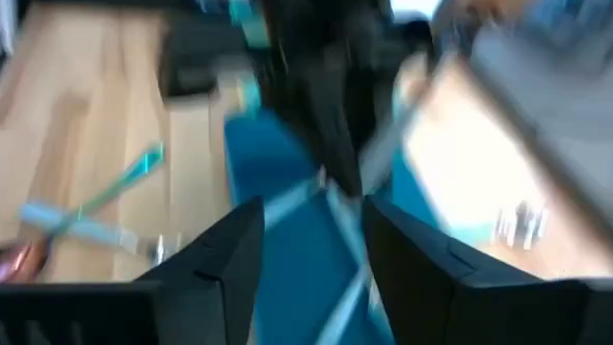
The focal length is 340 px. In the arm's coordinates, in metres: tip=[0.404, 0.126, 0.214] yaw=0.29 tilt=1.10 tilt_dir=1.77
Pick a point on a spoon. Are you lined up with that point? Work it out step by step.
Spoon: at (12, 262)
Where the gripper would land if it went straight down: below the picture
Offset right in the picture ≈ -0.189 m
Offset up in the picture ≈ 0.050 m
Picture right, in the arm's axes = (cos(yaw), sin(yaw)) = (cos(0.29), sin(0.29)) = (0.958, 0.286)
Picture up, in the arm's axes = (-sin(yaw), cos(yaw)) = (-0.286, 0.958)
Move = offset right × picture right + offset up × picture up = -0.189 × (0.958, 0.286) + 0.050 × (-0.286, 0.958) = (-0.195, -0.006) m
Goal = tip + move = (0.404, 0.126) + (-0.195, -0.006) = (0.209, 0.120) m
Length of the move = √((-0.195)² + (-0.006)²) = 0.195 m
Lined up (within 0.02 m)? 0.195 ≥ 0.02, so no
